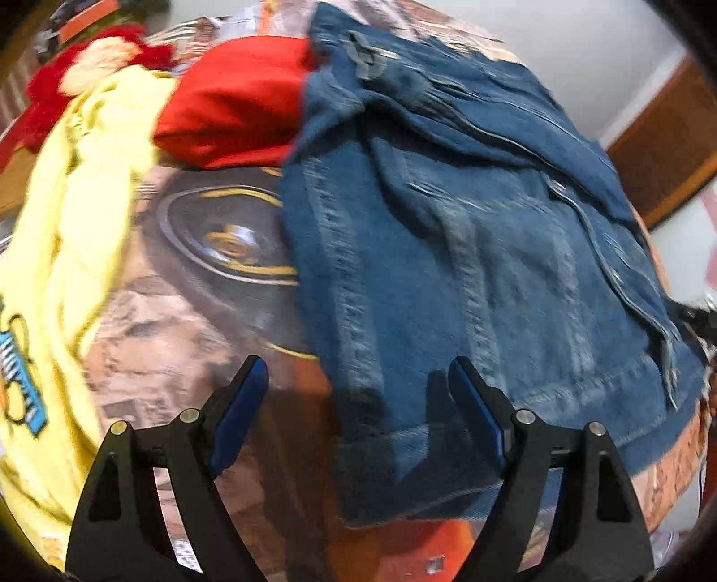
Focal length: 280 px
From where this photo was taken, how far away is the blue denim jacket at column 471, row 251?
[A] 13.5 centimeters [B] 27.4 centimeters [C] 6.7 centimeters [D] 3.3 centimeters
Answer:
A
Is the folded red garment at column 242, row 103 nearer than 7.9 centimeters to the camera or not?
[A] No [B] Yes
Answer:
A
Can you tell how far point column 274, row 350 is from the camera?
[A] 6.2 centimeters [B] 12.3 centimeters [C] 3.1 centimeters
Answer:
B
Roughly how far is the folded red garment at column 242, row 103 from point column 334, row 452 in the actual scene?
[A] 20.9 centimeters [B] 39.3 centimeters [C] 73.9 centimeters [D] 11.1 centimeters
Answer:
A
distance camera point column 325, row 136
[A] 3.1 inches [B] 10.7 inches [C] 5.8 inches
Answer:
C
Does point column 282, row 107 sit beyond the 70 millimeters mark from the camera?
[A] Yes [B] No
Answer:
A
